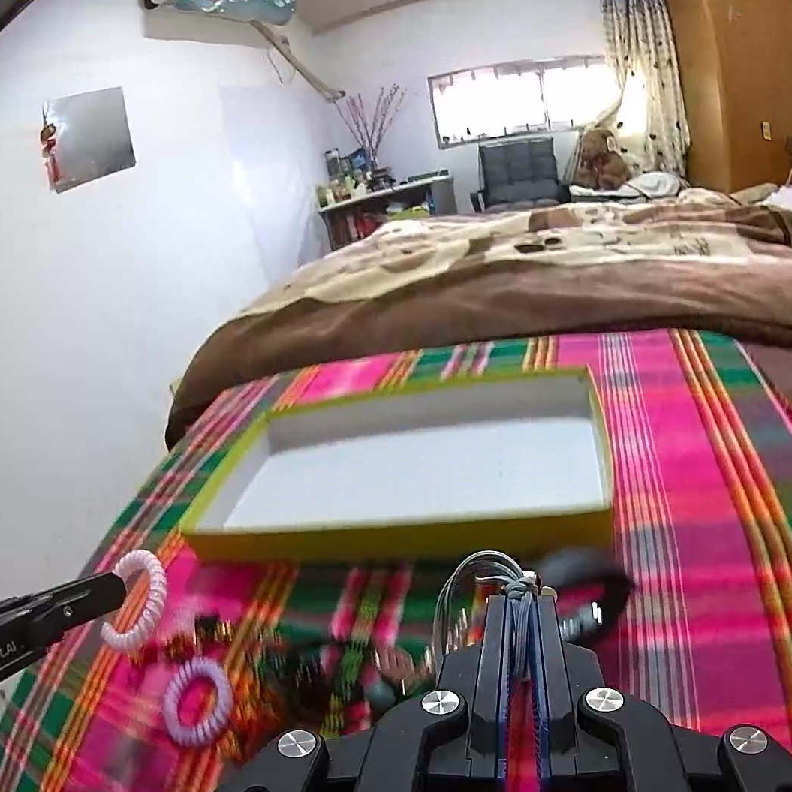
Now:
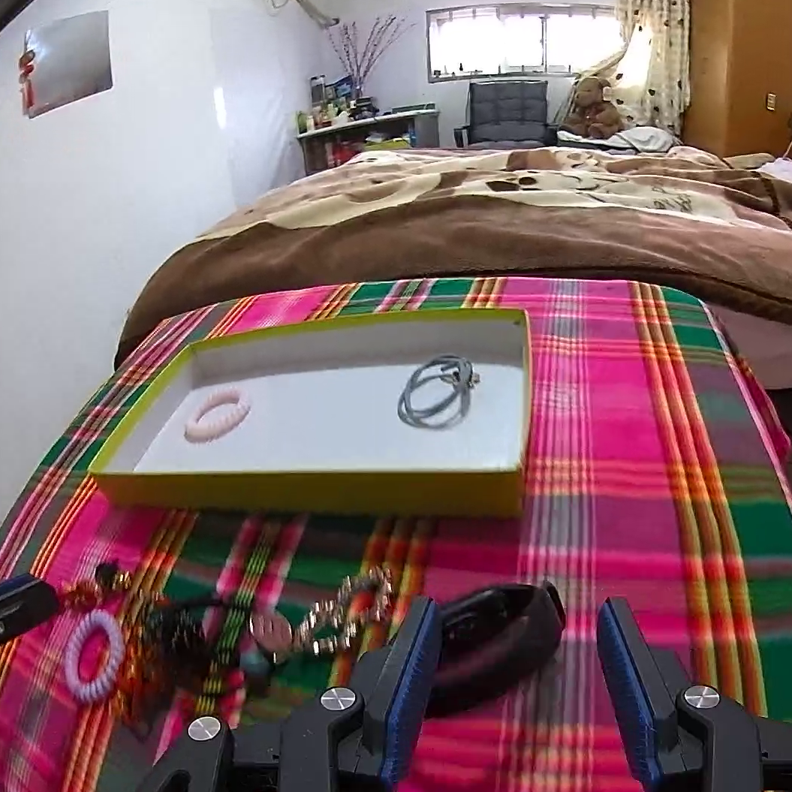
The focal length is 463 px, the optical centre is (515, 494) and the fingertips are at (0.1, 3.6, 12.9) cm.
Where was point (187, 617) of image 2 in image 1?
[308, 657]
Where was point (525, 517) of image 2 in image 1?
[616, 547]
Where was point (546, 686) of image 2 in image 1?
[654, 687]
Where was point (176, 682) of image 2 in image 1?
[296, 719]
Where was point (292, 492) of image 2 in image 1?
[393, 542]
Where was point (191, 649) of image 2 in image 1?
[313, 687]
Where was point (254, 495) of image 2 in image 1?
[354, 546]
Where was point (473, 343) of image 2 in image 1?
[540, 400]
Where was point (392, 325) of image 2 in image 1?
[463, 388]
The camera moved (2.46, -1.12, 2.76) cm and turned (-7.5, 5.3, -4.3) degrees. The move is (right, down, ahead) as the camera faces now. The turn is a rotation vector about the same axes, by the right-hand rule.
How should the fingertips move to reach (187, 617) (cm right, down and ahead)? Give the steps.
Same point in image 1: (308, 657)
Lens distortion: too large to triangulate
Depth by eye ≈ 15.6 cm
Right of the camera ≈ -14.0 cm
Down from the camera ≈ 5.3 cm
From the fingertips = (right, down, depth) - fingertips = (-14.0, 5.3, 15.6) - (0.1, 3.6, 12.9) = (-14.1, 1.7, 2.7) cm
Would closing now pinch that exact spot? no
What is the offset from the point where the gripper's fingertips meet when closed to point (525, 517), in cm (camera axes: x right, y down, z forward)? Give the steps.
Same point in image 1: (616, 547)
Lens distortion: small
With the camera's turn undone = (616, 547) rotated by (7.5, -5.3, 4.3) degrees = (569, 491)
Parallax in x = 569 - 525 = 44 px
Pixels from centre = 569 - 515 = 54 px
Depth = (focal length · move right - pixels from centre · move ahead) / parallax = (463 · 2.46 - 54 · 2.76) / 44 = (1138.98 - 149.04) / 44 = 989.94 / 44 = 22.5 cm
Right of the camera = (x - centre x) · depth / focal length = (525 - 515) · 22.5 / 463 = 0.5 cm
Down from the camera = (y - centre y) · depth / focal length = (517 - 494) · 22.5 / 463 = 1.1 cm
From the fingertips = (right, down, depth) - fingertips = (0.5, 1.1, 22.5) - (0.1, 3.6, 12.9) = (0.4, -2.5, 9.6) cm
Would closing now pinch that exact spot? no
